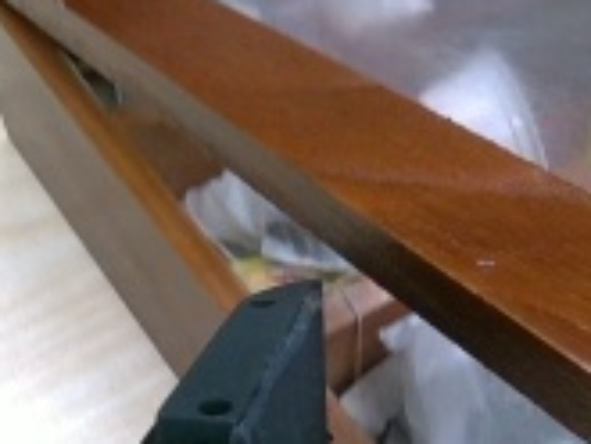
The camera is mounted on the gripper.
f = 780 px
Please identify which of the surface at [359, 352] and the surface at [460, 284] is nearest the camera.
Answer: the surface at [460, 284]
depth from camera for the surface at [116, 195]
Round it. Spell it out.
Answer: seventeen centimetres
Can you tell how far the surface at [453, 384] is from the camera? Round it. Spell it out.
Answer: fifteen centimetres
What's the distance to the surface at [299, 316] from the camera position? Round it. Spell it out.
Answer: nine centimetres
